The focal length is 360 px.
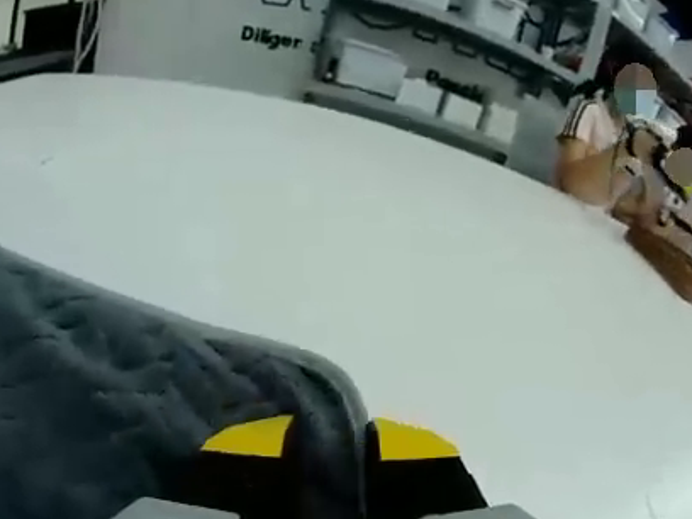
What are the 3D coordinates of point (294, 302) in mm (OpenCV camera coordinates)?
(-27, 23, 188)

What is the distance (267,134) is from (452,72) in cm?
221.5

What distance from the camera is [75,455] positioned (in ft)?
0.264

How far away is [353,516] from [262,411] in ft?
0.173

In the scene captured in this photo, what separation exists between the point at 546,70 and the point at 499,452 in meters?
2.337

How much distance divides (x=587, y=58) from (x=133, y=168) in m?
2.206

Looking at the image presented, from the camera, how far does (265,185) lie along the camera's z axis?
30.5 centimetres

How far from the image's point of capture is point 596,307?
29.5cm

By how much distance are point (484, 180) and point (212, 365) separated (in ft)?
1.871

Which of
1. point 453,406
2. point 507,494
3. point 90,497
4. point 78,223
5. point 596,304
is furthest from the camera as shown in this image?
point 596,304

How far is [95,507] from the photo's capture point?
0.227 feet

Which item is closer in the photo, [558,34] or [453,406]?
[453,406]

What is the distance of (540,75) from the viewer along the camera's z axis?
2.094 m

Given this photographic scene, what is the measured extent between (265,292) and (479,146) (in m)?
2.445

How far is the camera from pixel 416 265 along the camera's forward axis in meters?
0.259

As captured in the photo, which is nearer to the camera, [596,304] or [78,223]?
[78,223]

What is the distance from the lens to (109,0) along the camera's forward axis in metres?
1.700

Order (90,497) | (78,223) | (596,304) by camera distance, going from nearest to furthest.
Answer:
1. (90,497)
2. (78,223)
3. (596,304)

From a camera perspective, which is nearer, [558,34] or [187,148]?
[187,148]

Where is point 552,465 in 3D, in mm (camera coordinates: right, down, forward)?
(103, 100, 133)

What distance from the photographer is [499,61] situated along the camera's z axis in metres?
2.087

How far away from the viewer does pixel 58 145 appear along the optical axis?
277 mm

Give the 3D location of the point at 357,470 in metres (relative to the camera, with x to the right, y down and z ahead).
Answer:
(0.005, 0.076, 0.114)
